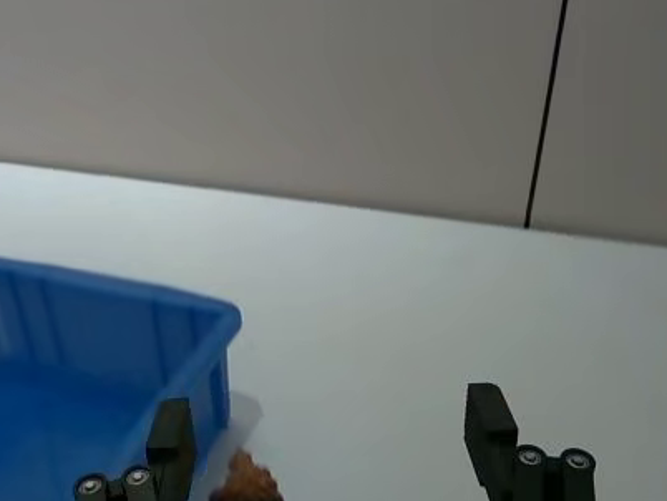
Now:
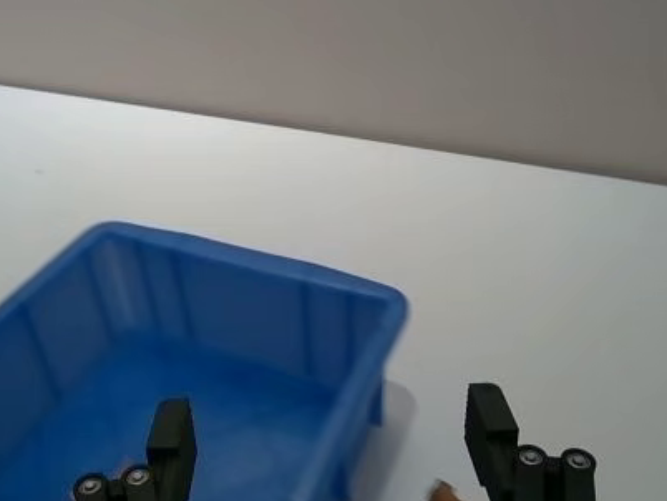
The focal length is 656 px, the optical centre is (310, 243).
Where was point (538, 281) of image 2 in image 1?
[384, 306]
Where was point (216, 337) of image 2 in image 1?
[84, 361]
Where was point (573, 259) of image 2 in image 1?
[416, 288]
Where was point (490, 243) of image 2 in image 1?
[346, 277]
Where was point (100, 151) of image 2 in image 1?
out of view
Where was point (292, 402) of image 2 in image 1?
hidden
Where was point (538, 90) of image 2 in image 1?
[390, 145]
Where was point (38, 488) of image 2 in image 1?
out of view
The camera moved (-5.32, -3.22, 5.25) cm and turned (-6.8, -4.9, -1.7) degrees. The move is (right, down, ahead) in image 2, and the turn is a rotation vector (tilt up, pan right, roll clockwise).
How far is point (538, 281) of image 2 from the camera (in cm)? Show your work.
Match in image 1: (384, 306)
Lens distortion: small
Corrected for the turn = (384, 306) rotated by (6.8, 4.9, 1.7) degrees = (440, 231)
Parallax in x = 440 - 538 = -98 px
Pixels from centre = 440 - 310 = 130 px
Depth = (focal length * move right - pixels from centre * move ahead) / parallax = (656 * (-5.32) - 130 * 5.25) / (-98) = (-3489.92 - 682.5) / (-98) = -4172.42 / (-98) = 42.6 cm
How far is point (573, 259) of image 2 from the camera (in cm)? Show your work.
Match in image 1: (416, 288)
Lens distortion: small
Corrected for the turn = (416, 288) rotated by (6.8, 4.9, 1.7) degrees = (474, 214)
Parallax in x = 474 - 573 = -99 px
Pixels from centre = 474 - 310 = 164 px
Depth = (focal length * move right - pixels from centre * move ahead) / parallax = (656 * (-5.32) - 164 * 5.25) / (-99) = (-3489.92 - 861) / (-99) = -4350.92 / (-99) = 43.9 cm
